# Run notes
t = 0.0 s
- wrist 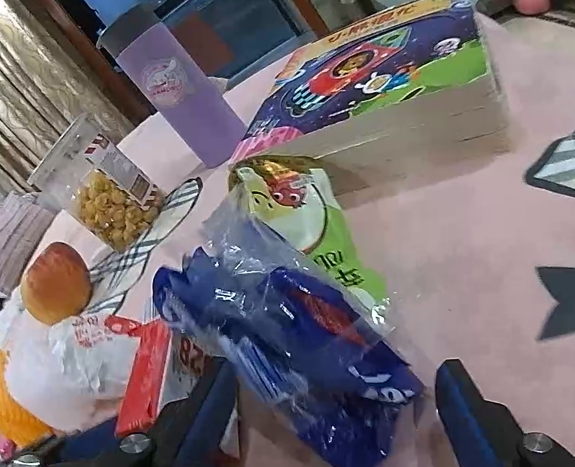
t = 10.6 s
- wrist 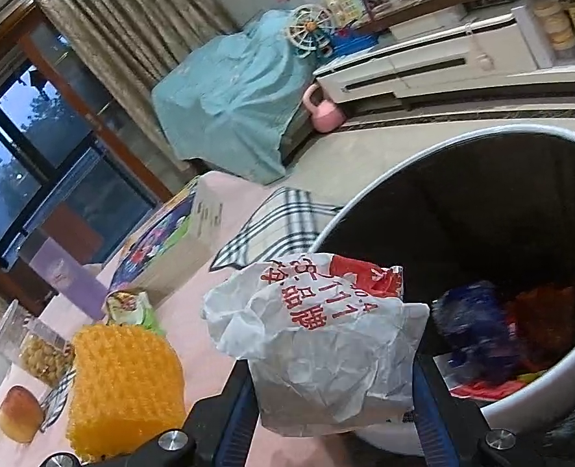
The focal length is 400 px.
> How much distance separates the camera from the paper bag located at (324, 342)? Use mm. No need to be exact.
94 millimeters
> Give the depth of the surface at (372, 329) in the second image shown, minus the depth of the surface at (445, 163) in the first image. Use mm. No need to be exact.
-103 millimeters
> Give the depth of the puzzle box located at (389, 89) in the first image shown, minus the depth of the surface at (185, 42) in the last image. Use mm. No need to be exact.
-2330 millimeters
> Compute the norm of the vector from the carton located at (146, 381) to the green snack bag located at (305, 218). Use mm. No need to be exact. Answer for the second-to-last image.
106 millimeters
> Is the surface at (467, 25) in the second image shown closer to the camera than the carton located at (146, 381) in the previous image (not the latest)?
no
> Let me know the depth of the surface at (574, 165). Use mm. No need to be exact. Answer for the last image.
176 millimeters
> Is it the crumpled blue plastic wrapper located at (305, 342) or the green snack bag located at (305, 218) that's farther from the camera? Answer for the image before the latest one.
the green snack bag
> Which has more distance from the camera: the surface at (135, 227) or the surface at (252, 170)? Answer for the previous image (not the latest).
the surface at (135, 227)
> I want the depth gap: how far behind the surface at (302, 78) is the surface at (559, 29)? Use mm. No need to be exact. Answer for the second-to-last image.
804 millimeters
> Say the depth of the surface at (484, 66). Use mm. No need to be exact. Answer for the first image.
174 millimeters
